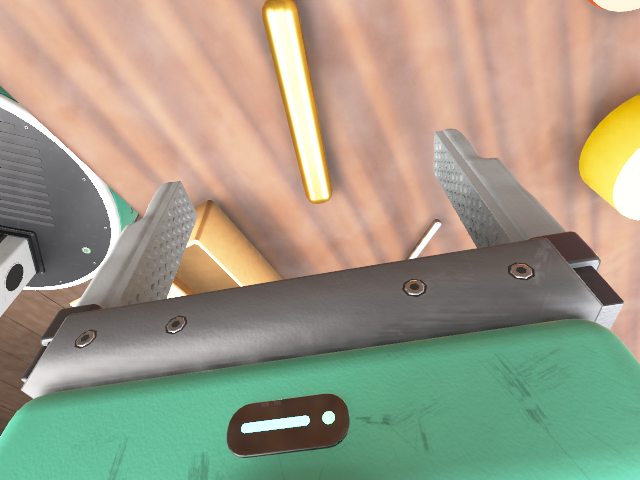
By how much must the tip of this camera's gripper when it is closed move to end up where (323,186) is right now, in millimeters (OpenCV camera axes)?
(8, -9, 91)

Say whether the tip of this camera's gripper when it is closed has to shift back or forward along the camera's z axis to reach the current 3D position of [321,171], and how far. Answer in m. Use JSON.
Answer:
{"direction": "forward", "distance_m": 0.083}

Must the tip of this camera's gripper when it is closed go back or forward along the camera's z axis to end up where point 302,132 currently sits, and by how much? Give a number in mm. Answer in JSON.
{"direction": "forward", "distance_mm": 65}

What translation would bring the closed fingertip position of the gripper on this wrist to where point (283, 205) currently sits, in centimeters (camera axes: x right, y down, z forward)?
(-2.3, 0.2, 11.8)

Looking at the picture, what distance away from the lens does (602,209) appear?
0.29 meters

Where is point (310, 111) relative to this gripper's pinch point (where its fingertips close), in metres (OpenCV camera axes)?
(0.000, -0.049, 0.057)

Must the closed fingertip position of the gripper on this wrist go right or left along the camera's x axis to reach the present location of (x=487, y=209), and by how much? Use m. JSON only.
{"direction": "right", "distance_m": 0.055}

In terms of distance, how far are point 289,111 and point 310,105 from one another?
13 mm

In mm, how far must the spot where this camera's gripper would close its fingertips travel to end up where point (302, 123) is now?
75

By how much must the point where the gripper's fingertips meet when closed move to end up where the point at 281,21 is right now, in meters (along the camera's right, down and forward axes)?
(-0.015, -0.085, 0.026)

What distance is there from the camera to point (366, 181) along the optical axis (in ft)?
0.88

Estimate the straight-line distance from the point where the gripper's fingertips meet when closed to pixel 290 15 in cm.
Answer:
9.2

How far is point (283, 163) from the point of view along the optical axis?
0.26 meters

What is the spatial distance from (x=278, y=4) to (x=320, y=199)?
0.12m

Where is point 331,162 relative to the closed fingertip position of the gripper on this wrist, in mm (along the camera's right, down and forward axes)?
(14, -27, 96)

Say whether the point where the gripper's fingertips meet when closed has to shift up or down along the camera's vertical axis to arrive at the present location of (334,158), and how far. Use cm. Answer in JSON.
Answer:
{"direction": "up", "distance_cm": 2.9}

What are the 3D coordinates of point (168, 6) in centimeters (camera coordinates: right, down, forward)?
(-8.2, -12.6, 19.6)

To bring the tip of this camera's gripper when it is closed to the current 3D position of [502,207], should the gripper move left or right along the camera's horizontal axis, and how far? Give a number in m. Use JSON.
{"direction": "right", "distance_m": 0.058}

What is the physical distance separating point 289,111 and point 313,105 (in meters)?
0.01

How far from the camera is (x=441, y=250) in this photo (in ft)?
1.04
